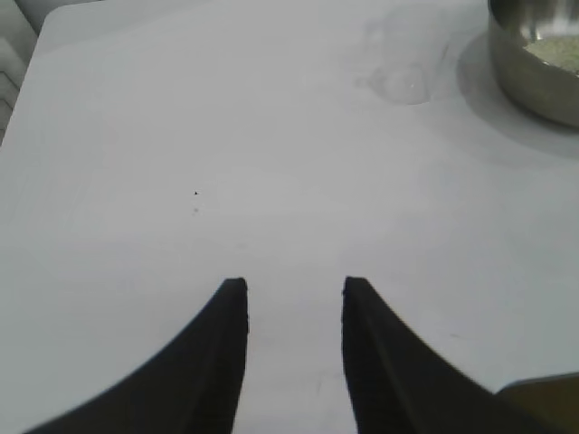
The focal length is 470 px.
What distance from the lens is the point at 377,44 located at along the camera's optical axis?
555 millimetres

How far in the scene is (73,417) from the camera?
63 mm

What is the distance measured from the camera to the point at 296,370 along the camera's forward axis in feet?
1.131

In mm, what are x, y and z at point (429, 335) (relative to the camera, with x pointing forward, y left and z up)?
(353, -101, -98)

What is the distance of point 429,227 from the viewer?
407 mm

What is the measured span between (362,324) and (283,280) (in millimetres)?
294

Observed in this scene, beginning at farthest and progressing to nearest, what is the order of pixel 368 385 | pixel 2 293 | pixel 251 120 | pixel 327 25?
pixel 327 25 → pixel 251 120 → pixel 2 293 → pixel 368 385

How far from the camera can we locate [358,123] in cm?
48.5

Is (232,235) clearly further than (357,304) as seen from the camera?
Yes

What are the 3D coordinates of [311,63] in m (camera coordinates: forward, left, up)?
(0.541, -0.019, 0.164)

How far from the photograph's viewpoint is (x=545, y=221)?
15.86 inches

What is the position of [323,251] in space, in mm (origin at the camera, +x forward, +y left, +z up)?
(400, -24, -40)

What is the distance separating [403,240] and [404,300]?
0.056 m

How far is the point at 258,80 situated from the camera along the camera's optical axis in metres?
0.530

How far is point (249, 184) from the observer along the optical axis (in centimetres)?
44.8

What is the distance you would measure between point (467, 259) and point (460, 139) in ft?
0.442

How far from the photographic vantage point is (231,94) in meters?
0.521

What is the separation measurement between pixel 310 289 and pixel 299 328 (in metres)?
0.034

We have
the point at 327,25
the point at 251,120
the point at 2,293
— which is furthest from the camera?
the point at 327,25

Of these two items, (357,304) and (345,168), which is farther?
(345,168)

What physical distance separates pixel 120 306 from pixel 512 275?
0.319 meters

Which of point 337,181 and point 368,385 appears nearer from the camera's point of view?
point 368,385

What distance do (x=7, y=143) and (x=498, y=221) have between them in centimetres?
50.4
